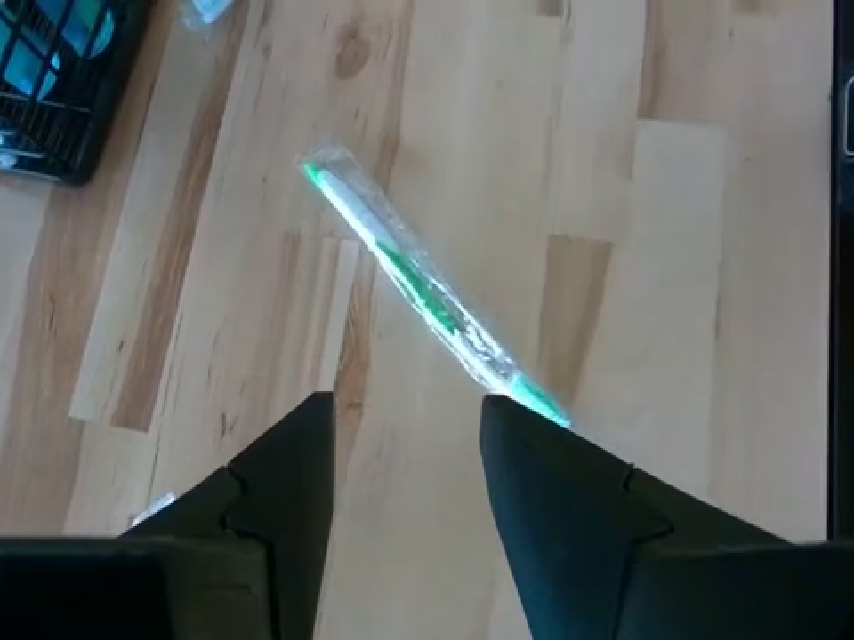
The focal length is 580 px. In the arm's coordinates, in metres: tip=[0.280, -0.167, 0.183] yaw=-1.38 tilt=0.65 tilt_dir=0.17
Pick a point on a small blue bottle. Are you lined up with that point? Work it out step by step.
Small blue bottle: at (29, 64)
Where the gripper would land if lowered vertically: (369, 472)
Error right in the image ≈ -0.168 m
Error up in the image ≈ 0.193 m
Image right, in the arm's axes = (cos(yaw), sin(yaw)) = (cos(-1.38), sin(-1.38)) = (0.190, -0.982)
Image up, in the arm's axes = (-sin(yaw), cos(yaw)) = (0.982, 0.190)
Move = error right × image right + error up × image up = -0.168 × (0.190, -0.982) + 0.193 × (0.982, 0.190) = (0.158, 0.202) m
Target = tip + move = (0.280, -0.167) + (0.158, 0.202) = (0.438, 0.035) m
Distance to move = √(0.158² + 0.202²) = 0.256 m
Lined up (within 0.02 m)? 0.256 ≥ 0.02, so no
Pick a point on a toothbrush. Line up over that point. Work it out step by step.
Toothbrush: at (337, 176)
Where the gripper would land if lowered vertically: (369, 472)
Error right in the image ≈ -0.015 m
Error up in the image ≈ 0.150 m
Image right, in the arm's axes = (cos(yaw), sin(yaw)) = (cos(-1.38), sin(-1.38)) = (0.190, -0.982)
Image up, in the arm's axes = (-sin(yaw), cos(yaw)) = (0.982, 0.190)
Move = error right × image right + error up × image up = -0.015 × (0.190, -0.982) + 0.150 × (0.982, 0.190) = (0.144, 0.043) m
Target = tip + move = (0.280, -0.167) + (0.144, 0.043) = (0.424, -0.124) m
Distance to move = √(0.144² + 0.043²) = 0.150 m
Lined up to begin with (within 0.02 m)? 0.150 ≥ 0.02, so no
